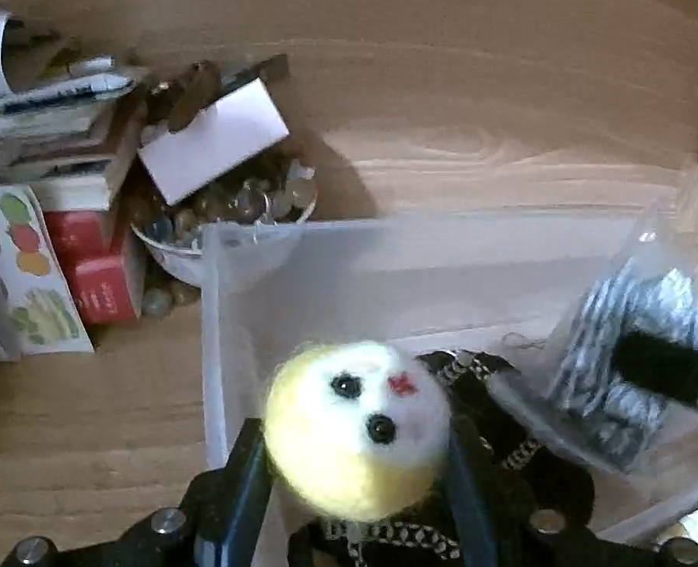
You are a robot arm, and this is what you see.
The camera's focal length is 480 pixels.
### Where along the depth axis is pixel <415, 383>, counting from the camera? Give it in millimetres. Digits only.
110

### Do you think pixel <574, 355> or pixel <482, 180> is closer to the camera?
pixel <574, 355>

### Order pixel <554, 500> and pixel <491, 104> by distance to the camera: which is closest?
pixel <554, 500>

